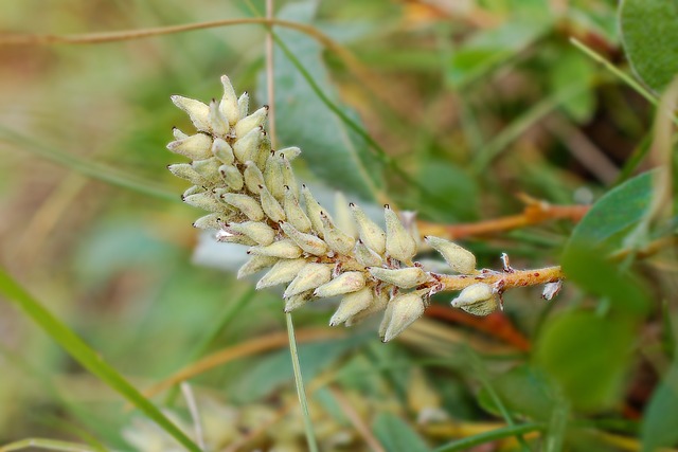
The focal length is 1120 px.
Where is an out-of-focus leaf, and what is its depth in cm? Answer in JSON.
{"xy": [586, 357], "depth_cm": 11.0}
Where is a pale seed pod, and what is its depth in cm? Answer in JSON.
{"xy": [400, 276], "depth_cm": 13.2}
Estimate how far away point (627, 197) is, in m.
0.149
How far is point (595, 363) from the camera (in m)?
0.110
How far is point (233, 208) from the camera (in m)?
0.139
